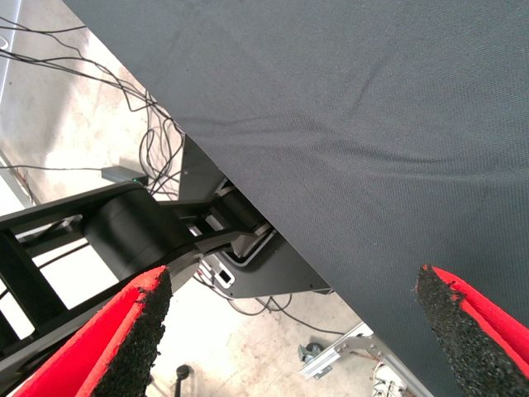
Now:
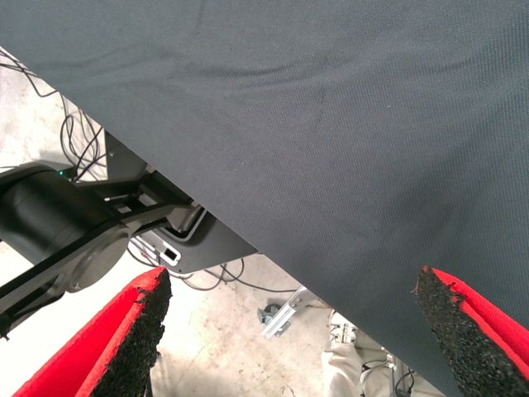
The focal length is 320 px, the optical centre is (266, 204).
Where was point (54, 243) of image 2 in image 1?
[136, 259]
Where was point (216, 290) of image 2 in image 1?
[259, 317]
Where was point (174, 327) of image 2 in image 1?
[211, 345]
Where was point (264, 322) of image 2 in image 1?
[304, 360]
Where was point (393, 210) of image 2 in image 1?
out of view
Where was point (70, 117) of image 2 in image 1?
[151, 131]
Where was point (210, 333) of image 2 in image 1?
[246, 359]
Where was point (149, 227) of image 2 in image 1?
[213, 251]
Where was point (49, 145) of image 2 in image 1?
[128, 154]
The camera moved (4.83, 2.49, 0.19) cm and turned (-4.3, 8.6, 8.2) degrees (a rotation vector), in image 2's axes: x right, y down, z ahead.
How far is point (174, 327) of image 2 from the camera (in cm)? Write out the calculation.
Match in image 1: (211, 345)
Lens distortion: small
Corrected for the turn = (211, 345) rotated by (4.3, -8.6, -8.2) degrees = (182, 331)
Shift in x = 182 − 174 = 8 px, too small to triangulate
Depth by eye ≈ 168.4 cm
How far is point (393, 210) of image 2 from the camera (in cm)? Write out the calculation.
Match in image 1: out of view, so can't triangulate
Depth by eye ≈ 16.6 cm
